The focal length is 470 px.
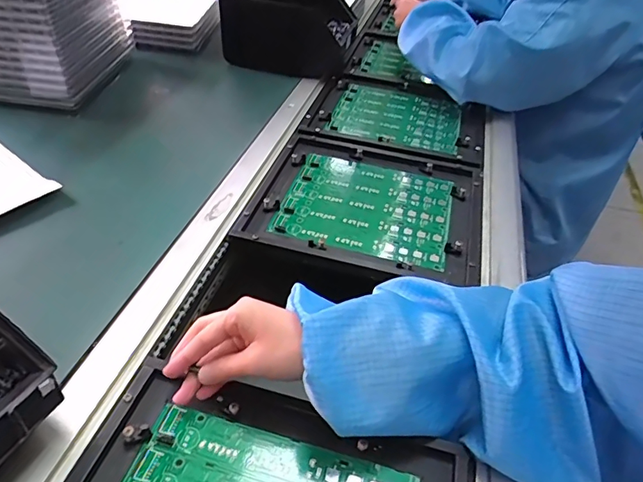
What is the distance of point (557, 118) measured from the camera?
833mm

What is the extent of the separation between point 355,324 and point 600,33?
2.318ft

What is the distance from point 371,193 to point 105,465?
0.41 meters

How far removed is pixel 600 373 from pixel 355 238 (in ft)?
0.92

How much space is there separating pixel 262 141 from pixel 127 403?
0.42 metres

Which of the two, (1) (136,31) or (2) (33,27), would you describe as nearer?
(2) (33,27)

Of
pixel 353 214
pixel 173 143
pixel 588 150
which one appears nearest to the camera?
pixel 353 214

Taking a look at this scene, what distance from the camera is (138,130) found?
0.67 metres

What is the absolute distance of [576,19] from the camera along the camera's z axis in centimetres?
72.0

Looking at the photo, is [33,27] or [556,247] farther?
[556,247]

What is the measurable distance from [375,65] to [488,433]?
0.74 m

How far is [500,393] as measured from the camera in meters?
0.33

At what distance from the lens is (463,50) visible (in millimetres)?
719

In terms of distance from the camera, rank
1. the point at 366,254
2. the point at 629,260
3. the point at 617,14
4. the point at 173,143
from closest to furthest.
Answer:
1. the point at 366,254
2. the point at 173,143
3. the point at 617,14
4. the point at 629,260

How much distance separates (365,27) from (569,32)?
18.41 inches

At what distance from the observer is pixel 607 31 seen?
2.494 feet

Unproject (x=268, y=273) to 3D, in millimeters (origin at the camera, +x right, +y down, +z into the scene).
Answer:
(-60, 37, 536)

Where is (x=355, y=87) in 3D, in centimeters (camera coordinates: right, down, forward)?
(5.9, -26.4, 81.5)

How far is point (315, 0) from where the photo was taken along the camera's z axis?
847mm

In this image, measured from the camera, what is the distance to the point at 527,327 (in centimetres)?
37.1

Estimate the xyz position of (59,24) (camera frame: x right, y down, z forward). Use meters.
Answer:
(-0.344, -0.284, 0.621)

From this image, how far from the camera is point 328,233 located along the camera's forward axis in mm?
546
